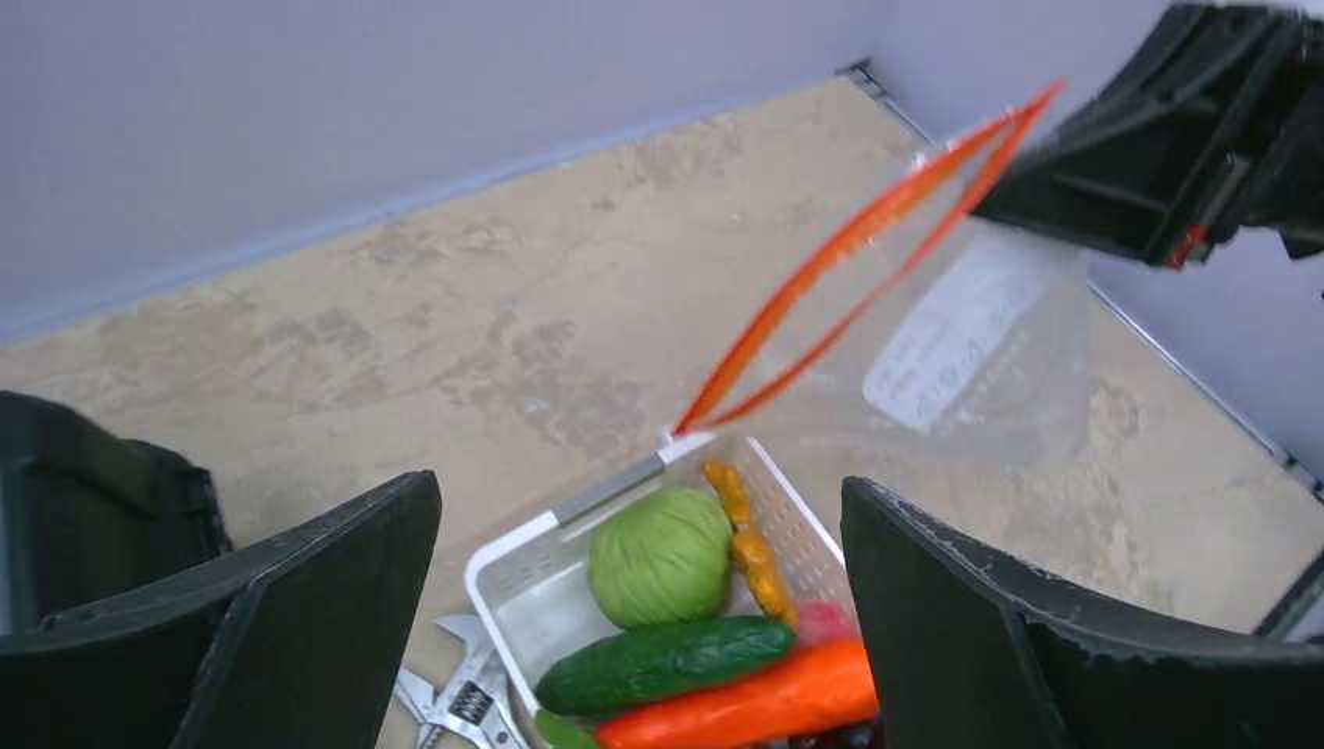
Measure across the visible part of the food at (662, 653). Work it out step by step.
Actual size ≈ 3.8 cm
Opposite edges: (656, 627), (674, 696)
Apparent size = √((674 − 656)² + (696 − 627)²) = 71 px
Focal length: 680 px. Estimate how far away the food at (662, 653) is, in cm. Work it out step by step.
Depth = focal length × actual size / apparent size = 680 × 3.8 / 71 = 36.4 cm
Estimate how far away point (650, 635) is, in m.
0.388
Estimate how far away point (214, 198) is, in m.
0.540
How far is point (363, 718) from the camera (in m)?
0.112
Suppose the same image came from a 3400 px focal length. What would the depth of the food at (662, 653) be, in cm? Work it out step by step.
Depth = focal length × actual size / apparent size = 3400 × 3.8 / 71 = 182.0 cm
